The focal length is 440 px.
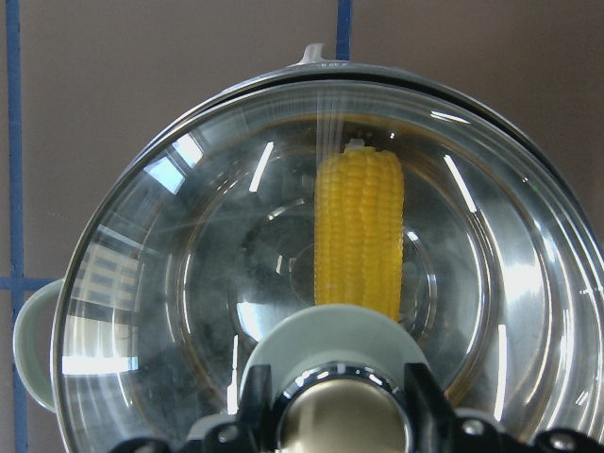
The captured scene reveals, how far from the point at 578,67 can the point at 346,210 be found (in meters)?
0.22

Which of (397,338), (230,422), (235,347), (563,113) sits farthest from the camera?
(563,113)

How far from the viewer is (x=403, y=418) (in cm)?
12.9

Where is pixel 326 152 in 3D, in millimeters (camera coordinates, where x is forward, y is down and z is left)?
(229, -37, -10)

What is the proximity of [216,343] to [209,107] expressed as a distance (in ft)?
0.48

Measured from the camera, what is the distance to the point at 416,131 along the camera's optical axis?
0.19 m

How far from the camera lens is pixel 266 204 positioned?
0.858ft

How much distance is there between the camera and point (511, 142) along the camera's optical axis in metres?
0.17

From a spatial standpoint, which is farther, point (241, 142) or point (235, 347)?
point (235, 347)

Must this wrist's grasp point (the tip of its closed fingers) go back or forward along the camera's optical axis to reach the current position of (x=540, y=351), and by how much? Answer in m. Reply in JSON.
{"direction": "forward", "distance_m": 0.047}

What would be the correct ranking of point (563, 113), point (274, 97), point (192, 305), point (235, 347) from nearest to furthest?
point (274, 97) < point (192, 305) < point (235, 347) < point (563, 113)

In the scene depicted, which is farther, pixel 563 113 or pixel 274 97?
pixel 563 113

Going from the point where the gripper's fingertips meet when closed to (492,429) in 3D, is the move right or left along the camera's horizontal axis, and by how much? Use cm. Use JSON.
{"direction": "right", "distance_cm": 3.5}

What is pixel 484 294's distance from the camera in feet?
0.80

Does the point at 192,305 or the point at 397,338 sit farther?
the point at 192,305

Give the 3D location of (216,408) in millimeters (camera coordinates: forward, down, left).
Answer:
(255, 108, 53)

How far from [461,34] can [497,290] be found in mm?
186

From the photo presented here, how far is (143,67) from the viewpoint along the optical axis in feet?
1.03

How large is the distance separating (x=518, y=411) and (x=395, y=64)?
23.0cm

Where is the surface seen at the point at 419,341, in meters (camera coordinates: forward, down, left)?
(0.277, 0.075, -0.071)

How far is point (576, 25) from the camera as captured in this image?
30.4cm

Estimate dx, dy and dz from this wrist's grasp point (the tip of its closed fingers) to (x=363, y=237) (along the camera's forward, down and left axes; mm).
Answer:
(65, -53, -18)

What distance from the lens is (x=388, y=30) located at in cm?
30.8

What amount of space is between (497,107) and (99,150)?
0.29 meters

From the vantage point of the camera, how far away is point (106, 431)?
0.647 feet

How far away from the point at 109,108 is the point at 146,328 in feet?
0.58

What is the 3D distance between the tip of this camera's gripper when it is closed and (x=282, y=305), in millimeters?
126
